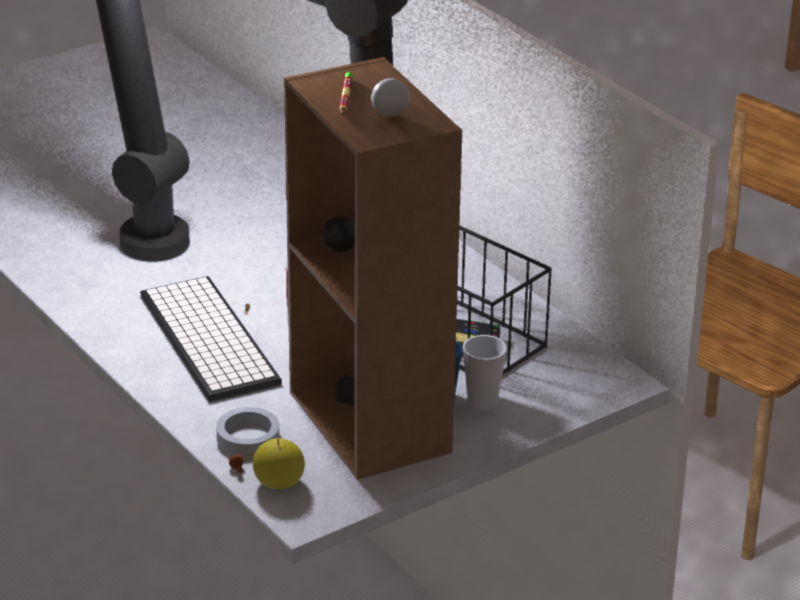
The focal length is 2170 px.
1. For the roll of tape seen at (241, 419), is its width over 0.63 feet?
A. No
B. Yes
A. No
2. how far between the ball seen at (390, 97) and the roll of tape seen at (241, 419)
2 feet
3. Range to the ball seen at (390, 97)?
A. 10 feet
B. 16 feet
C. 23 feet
A. 10 feet
